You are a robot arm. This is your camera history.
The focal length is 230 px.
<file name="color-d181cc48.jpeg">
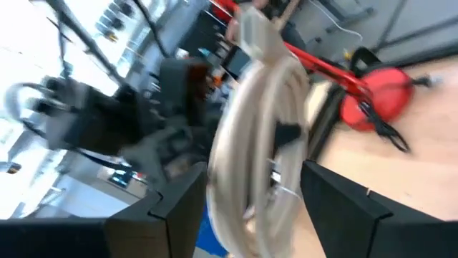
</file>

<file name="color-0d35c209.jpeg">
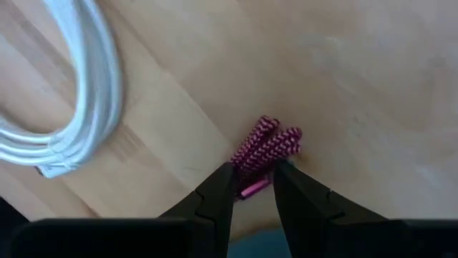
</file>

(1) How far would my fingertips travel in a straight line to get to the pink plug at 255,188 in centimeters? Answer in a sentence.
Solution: I estimate 1.5 cm.
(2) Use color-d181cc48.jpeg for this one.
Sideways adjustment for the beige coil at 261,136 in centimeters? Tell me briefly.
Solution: About 0.5 cm right.
